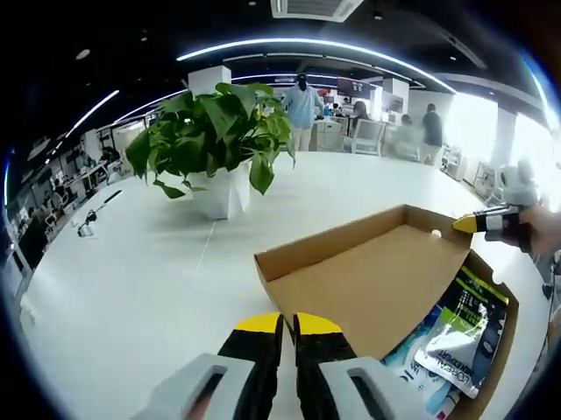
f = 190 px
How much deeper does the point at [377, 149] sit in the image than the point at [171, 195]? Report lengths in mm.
1831
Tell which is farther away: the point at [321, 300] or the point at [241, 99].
point at [241, 99]
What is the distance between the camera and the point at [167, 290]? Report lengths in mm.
249
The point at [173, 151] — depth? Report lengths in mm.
232
